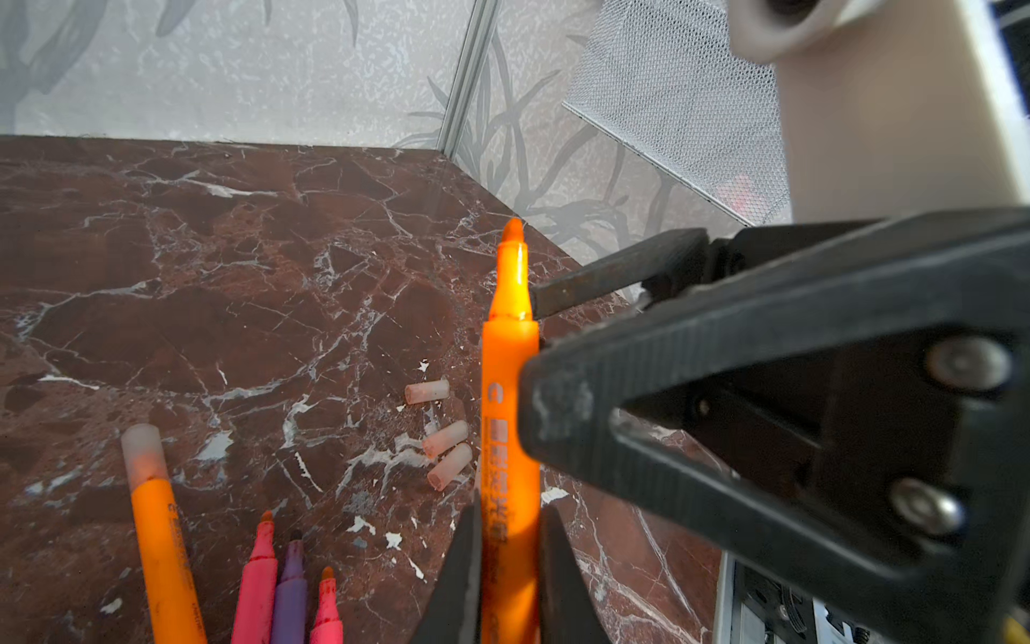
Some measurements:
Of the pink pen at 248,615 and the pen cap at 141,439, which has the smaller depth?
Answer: The pink pen
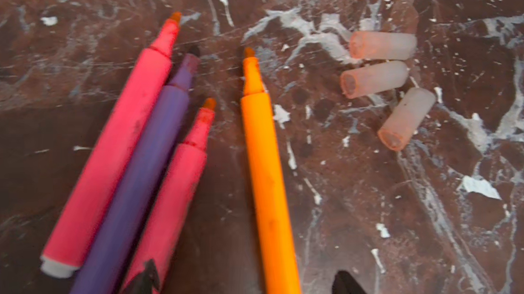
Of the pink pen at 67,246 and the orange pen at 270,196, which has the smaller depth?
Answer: The pink pen
